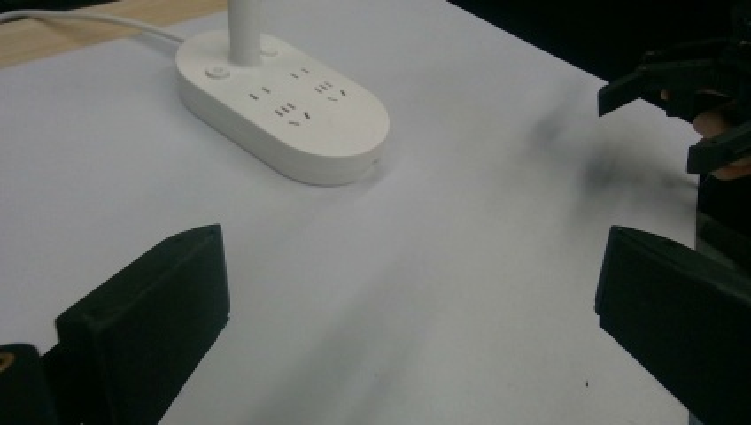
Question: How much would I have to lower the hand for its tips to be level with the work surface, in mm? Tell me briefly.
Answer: The drop is 119 millimeters.

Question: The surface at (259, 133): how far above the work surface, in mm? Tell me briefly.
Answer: Its height is 26 millimeters.

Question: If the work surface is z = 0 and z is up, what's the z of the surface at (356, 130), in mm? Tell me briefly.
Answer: Its height is 31 millimeters.

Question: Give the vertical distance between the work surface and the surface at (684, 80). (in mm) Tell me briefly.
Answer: Its height is 101 millimeters.

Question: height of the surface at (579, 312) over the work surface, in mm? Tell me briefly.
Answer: Its height is 0 millimeters.

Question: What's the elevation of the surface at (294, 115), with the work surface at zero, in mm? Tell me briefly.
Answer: Its height is 31 millimeters.

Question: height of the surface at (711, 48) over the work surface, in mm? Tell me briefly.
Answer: It's 120 millimeters up.

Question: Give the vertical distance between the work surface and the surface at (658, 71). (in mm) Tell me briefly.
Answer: Its height is 97 millimeters.

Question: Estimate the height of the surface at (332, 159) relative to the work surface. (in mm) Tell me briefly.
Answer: Its height is 28 millimeters.

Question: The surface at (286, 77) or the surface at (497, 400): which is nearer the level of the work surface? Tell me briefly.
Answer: It's the surface at (497, 400).

